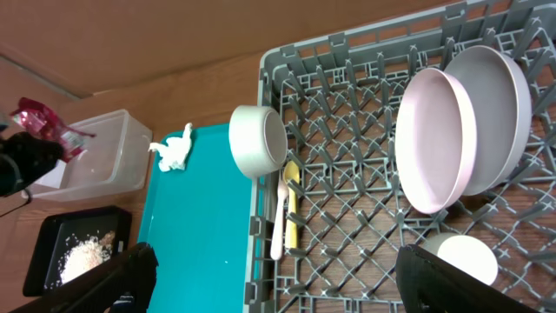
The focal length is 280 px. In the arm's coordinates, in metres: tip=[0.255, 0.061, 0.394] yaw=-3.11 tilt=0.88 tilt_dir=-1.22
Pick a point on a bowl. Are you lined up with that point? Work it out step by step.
Bowl: pixel (487, 72)
Going straight down, the gripper lands at: (366, 268)
Gap right in the image ~ 0.174 m
Gap up in the image ~ 0.213 m
Image right, in the arm's axes = (cos(yaw), sin(yaw)) = (cos(-3.11), sin(-3.11)) = (-1.000, -0.032)
Image up, in the arm's axes = (-sin(yaw), cos(yaw)) = (0.032, -1.000)
Move = gap right * image right + gap up * image up = 0.174 * (-1.000, -0.032) + 0.213 * (0.032, -1.000) = (-0.167, -0.219) m
Goal = tip + move = (0.255, 0.061) + (-0.167, -0.219) = (0.088, -0.158) m
Distance to move = sqrt((-0.167)**2 + (-0.219)**2) = 0.275 m
Lined up (within 0.02 m)? 0.275 >= 0.02, so no
